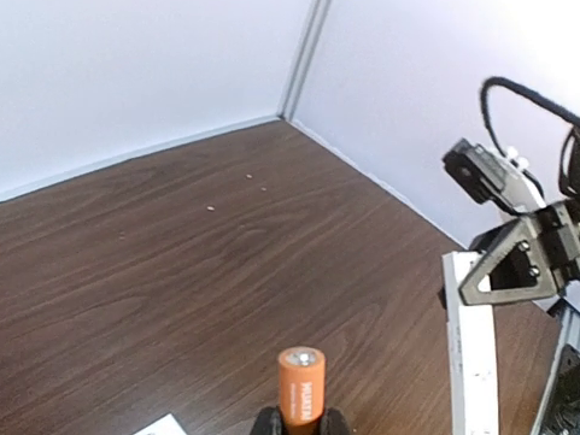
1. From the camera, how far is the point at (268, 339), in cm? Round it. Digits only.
44
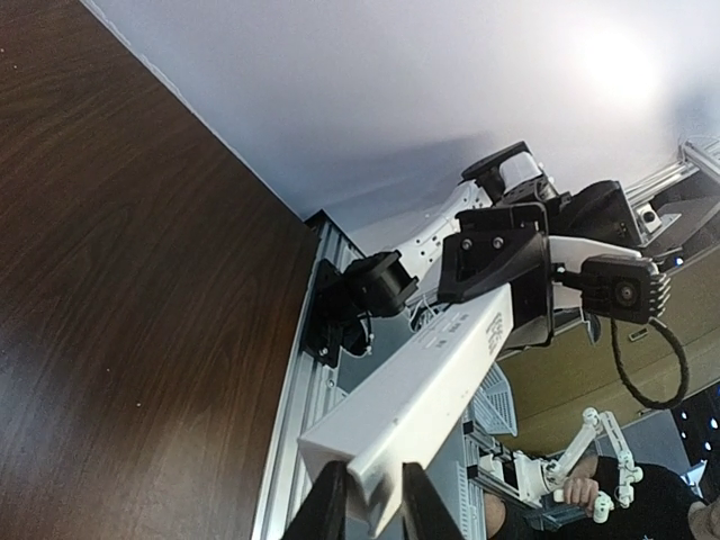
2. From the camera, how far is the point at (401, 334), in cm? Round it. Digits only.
78
